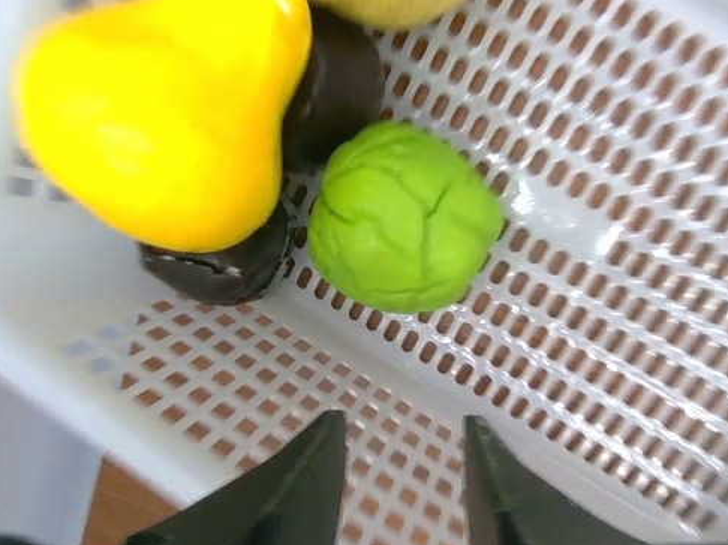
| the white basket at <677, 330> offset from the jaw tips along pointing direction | 0.079 meters |
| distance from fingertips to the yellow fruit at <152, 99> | 0.107 meters |
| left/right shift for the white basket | right by 0.109 meters |
